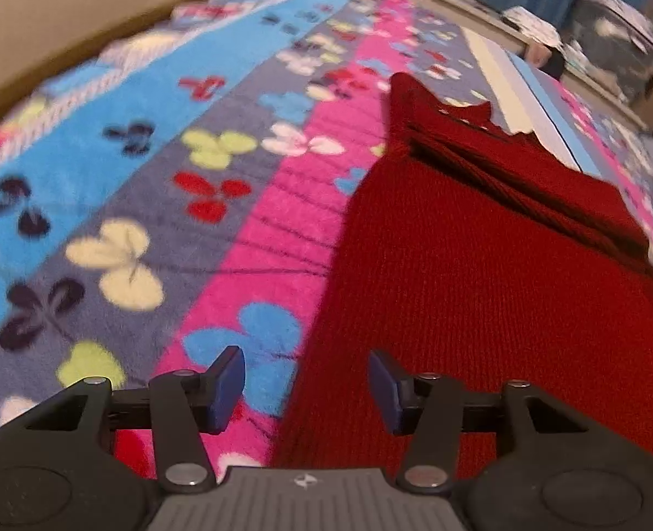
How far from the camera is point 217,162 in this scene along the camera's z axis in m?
0.327

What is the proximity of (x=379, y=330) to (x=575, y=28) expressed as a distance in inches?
102.23

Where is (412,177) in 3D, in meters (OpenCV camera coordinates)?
(0.087, -0.089, 0.401)

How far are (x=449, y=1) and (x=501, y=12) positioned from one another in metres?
0.610

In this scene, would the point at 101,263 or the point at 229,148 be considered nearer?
the point at 101,263

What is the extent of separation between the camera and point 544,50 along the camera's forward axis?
1671mm

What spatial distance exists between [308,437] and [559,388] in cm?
21.9

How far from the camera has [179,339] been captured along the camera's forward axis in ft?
0.720

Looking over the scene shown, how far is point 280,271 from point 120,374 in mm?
127

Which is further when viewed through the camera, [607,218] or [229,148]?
[607,218]

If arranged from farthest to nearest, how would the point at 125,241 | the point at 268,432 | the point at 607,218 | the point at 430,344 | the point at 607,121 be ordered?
1. the point at 607,121
2. the point at 607,218
3. the point at 430,344
4. the point at 125,241
5. the point at 268,432

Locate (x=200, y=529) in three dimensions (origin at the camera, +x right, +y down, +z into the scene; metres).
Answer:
(-0.017, 0.038, 0.047)

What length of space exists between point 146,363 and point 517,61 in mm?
1601

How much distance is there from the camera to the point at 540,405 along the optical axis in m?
0.084

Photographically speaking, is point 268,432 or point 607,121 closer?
point 268,432

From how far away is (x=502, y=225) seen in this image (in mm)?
407

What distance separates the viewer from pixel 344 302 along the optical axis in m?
0.274

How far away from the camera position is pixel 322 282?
0.933ft

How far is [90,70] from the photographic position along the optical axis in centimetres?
36.2

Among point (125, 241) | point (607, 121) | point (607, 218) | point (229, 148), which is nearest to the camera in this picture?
point (125, 241)

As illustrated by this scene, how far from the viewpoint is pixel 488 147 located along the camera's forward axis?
476 millimetres

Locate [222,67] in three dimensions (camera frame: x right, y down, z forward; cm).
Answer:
(-12.6, -24.4, 44.9)

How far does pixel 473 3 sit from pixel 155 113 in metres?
2.256
